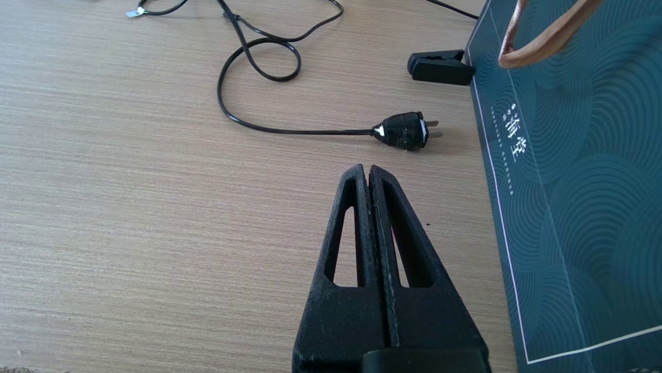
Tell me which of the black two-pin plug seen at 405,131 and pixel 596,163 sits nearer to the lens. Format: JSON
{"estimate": "pixel 596,163"}
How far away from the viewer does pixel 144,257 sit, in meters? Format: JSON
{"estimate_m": 0.212}
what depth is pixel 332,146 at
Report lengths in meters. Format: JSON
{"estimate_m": 0.250}
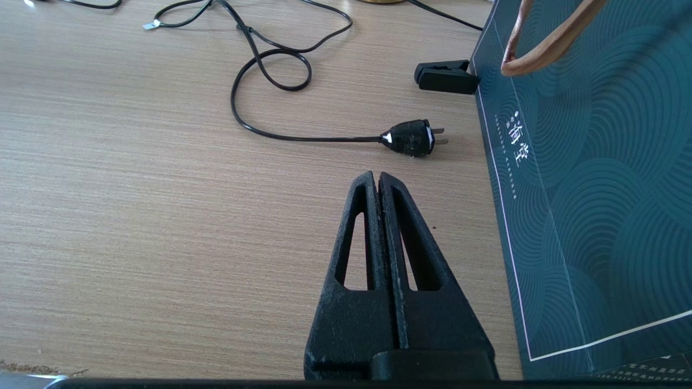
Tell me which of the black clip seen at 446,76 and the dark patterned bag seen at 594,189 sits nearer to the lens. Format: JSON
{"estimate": "dark patterned bag"}
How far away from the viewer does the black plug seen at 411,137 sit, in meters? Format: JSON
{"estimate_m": 0.242}
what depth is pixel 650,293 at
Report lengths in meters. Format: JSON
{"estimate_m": 0.123}
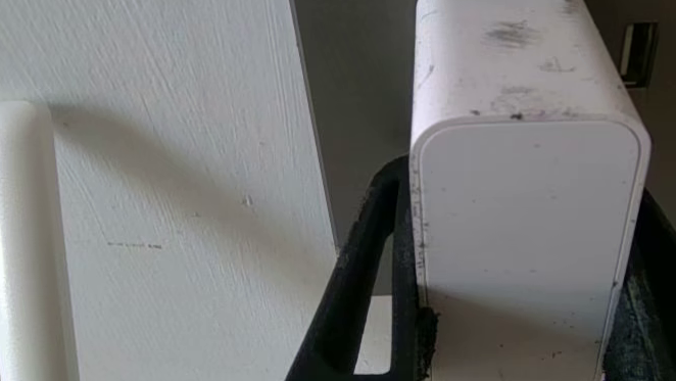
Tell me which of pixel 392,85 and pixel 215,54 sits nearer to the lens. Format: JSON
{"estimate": "pixel 392,85"}
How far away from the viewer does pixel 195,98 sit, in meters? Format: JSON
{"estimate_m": 0.150}
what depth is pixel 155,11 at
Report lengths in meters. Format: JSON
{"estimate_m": 0.138}
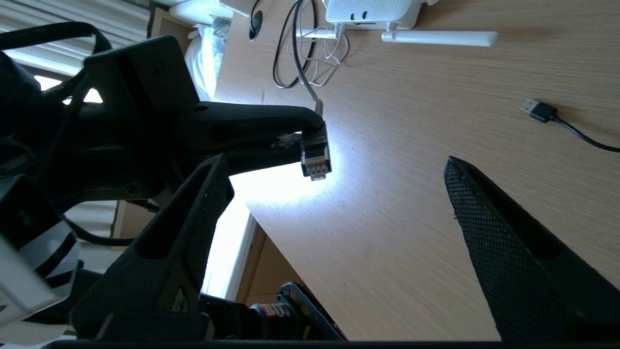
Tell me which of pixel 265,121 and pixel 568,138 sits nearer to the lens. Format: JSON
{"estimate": "pixel 265,121"}
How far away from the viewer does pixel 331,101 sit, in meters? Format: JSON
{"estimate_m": 0.513}
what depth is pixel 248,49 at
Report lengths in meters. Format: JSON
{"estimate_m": 0.881}
